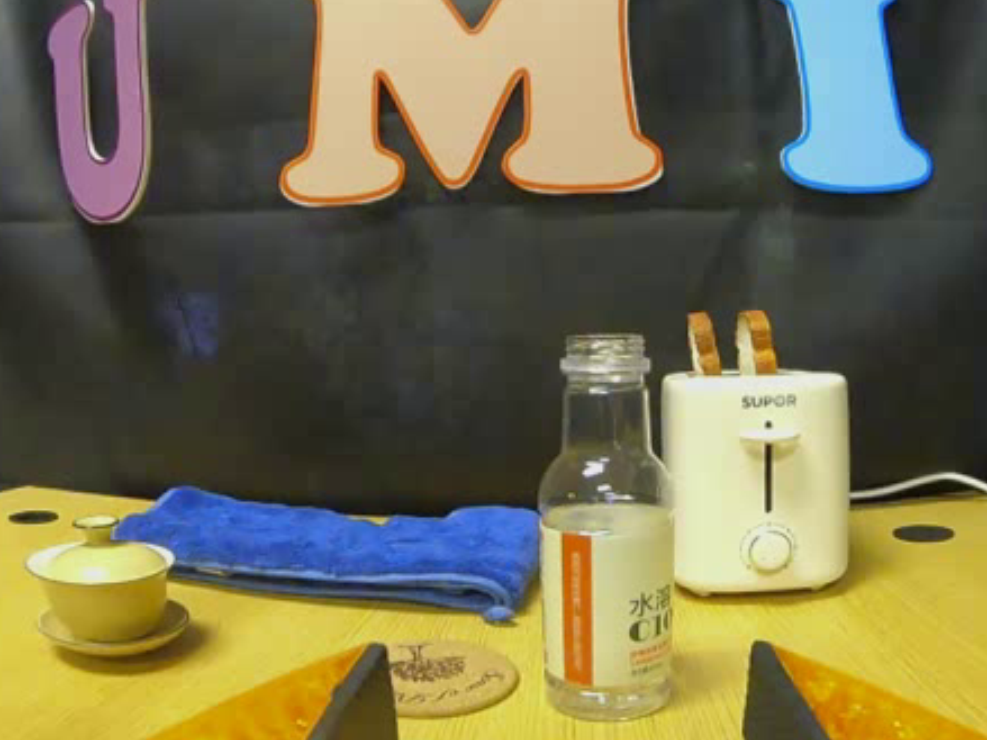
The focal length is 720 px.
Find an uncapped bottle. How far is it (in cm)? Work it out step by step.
Pixel: (605, 531)
Edges: (541, 528), (671, 526)
Span in pixels = sqrt((671 - 541)^2 + (528 - 526)^2) = 130 px
Real span ≈ 5.9 cm
Distance = focal length * real span / span in pixels = 720 * 5.9 / 130 = 32.7 cm
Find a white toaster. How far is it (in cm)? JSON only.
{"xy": [756, 480], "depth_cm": 46.5}
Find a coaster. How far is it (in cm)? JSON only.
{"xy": [450, 680], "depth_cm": 34.8}
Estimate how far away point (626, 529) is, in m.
0.308
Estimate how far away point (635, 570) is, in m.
0.308
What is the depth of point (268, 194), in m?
0.680
